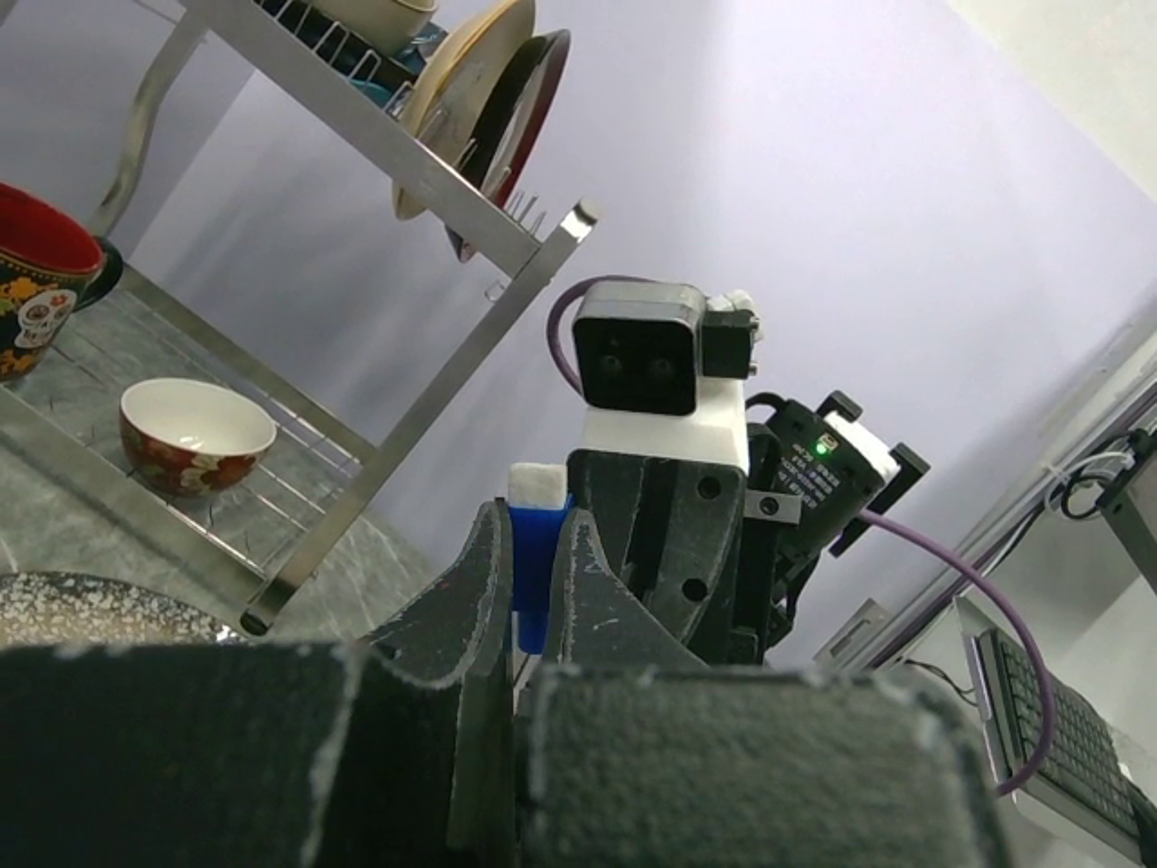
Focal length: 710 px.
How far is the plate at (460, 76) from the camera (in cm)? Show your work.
Actual size ≈ 4.8 cm
Edges: (436, 50), (494, 84)
Size in pixels = sqrt((494 - 436)^2 + (84 - 50)^2) = 67 px
Distance = focal length * actual size / size in pixels = 710 * 4.8 / 67 = 50.9 cm
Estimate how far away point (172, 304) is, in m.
0.768
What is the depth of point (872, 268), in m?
0.815
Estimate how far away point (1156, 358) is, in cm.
78.1
